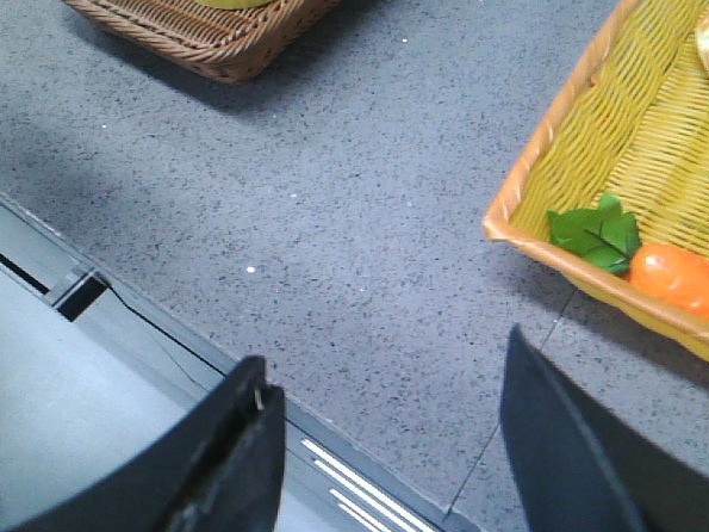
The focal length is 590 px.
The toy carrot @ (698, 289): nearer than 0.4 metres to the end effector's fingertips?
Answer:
yes
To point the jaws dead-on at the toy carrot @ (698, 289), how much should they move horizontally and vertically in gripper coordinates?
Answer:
0.161 metres to the right, 0.063 metres down
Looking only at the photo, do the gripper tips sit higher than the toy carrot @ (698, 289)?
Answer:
no
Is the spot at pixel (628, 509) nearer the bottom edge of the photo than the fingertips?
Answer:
yes
